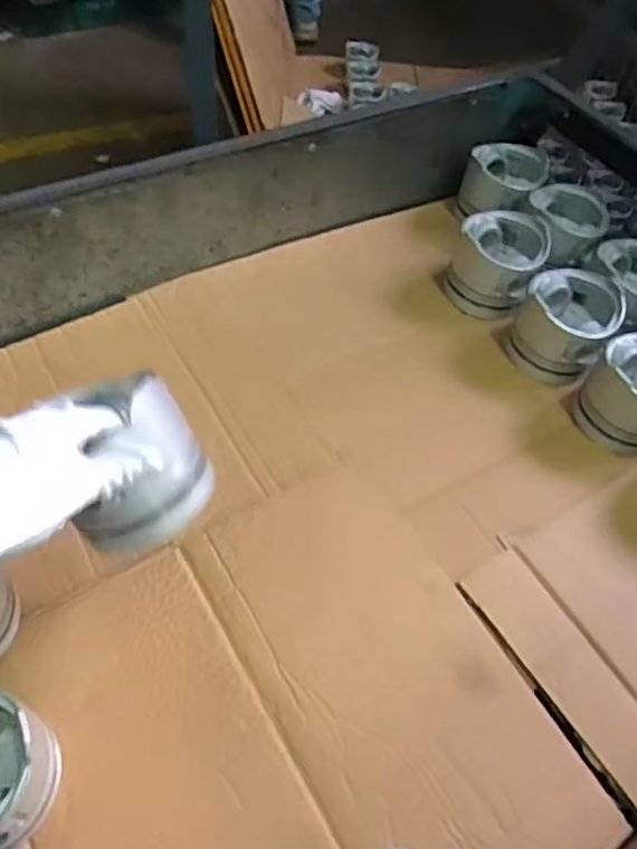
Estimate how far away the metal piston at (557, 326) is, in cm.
77.6
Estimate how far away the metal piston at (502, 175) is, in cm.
90.6
